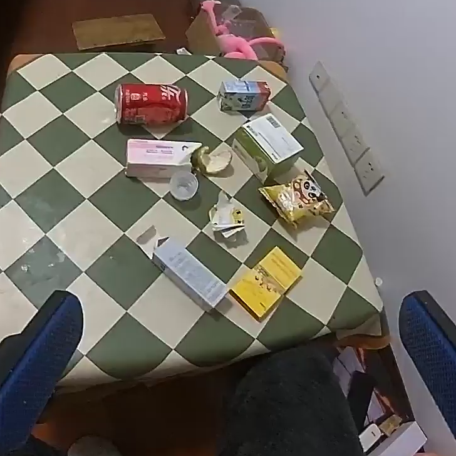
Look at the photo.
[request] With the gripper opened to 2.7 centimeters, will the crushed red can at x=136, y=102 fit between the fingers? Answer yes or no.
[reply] no
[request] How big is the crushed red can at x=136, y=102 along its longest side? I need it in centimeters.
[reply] 11.3 centimeters
